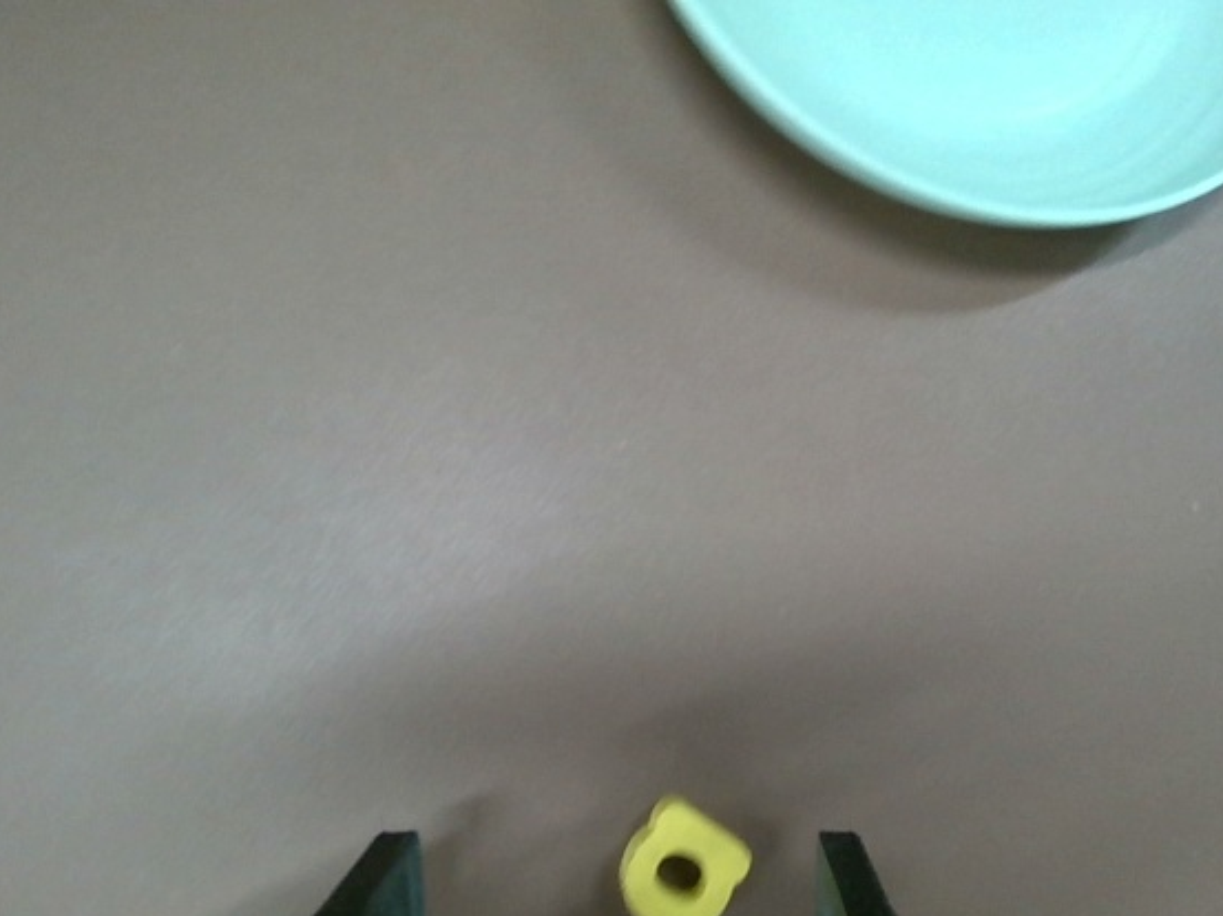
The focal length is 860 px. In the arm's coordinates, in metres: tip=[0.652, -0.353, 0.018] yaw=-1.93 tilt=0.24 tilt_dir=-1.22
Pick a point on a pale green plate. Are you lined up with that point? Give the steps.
Pale green plate: pixel (1020, 113)
Going straight down, the gripper lands at: (603, 825)
Offset right in the image ≈ 0.111 m
Offset up in the image ≈ 0.176 m
Image right, in the arm's axes = (cos(yaw), sin(yaw)) = (cos(-1.93), sin(-1.93)) = (-0.352, -0.936)
Image up, in the arm's axes = (-sin(yaw), cos(yaw)) = (0.936, -0.352)
Move = offset right × image right + offset up × image up = 0.111 × (-0.352, -0.936) + 0.176 × (0.936, -0.352) = (0.126, -0.166) m
Goal = tip + move = (0.652, -0.353) + (0.126, -0.166) = (0.778, -0.519) m
Distance to move = √(0.126² + (-0.166)²) = 0.208 m
Lined up (within 0.02 m)? 0.208 ≥ 0.02, so no
